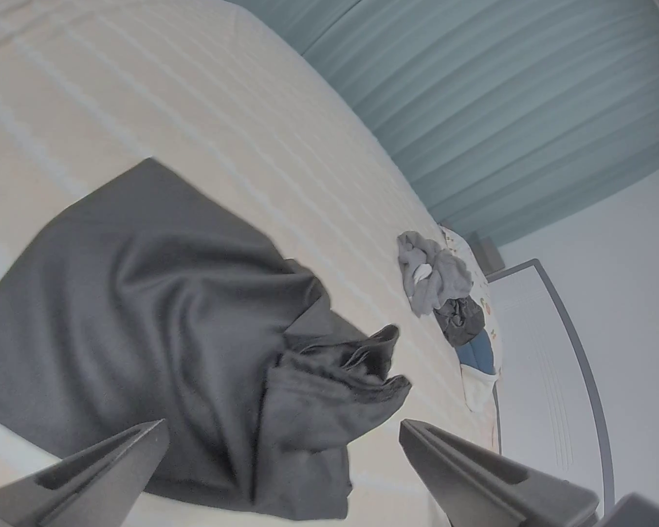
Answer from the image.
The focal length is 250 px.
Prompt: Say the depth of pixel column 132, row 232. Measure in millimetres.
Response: around 135 millimetres

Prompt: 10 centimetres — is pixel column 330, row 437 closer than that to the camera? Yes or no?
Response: no

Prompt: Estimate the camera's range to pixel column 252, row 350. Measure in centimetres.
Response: around 16.4 centimetres

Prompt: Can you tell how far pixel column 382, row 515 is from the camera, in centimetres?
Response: around 20.7 centimetres

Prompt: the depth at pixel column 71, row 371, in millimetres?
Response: around 75 millimetres

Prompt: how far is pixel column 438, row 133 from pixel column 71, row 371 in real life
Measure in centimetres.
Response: around 171.2 centimetres

